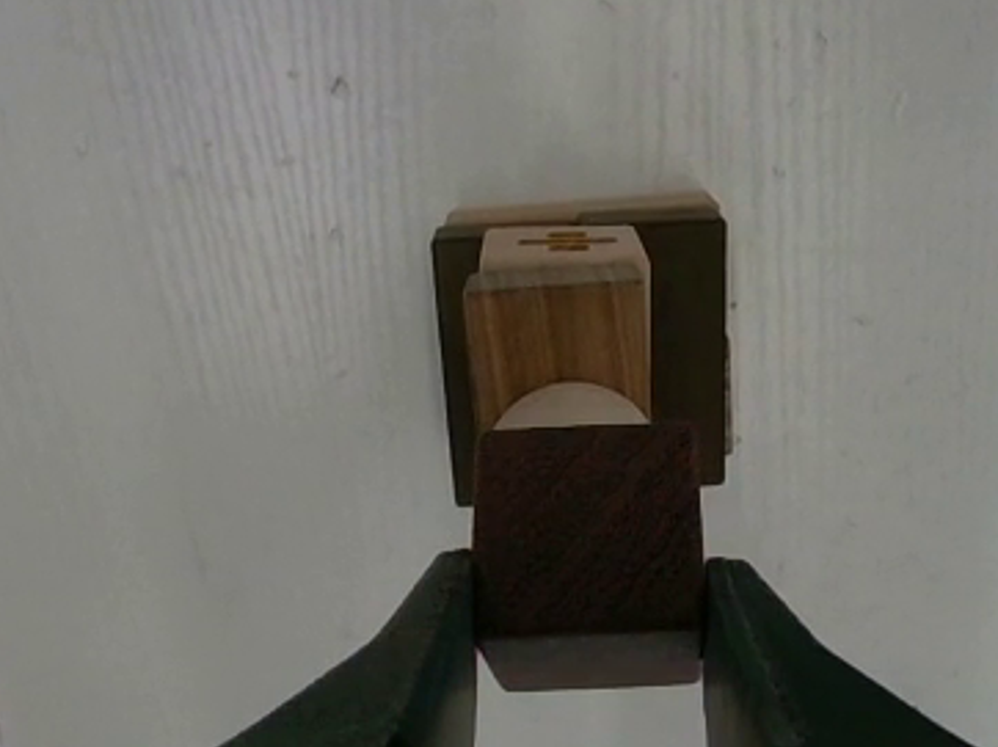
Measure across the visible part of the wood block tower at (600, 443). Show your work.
True span: about 5.9 cm
Opposite edges: (453, 452), (725, 436)
Apparent span = sqrt((725 - 453)^2 + (452 - 436)^2) = 272 px
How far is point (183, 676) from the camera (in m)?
0.277
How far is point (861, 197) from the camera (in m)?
0.247
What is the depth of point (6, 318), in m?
0.241
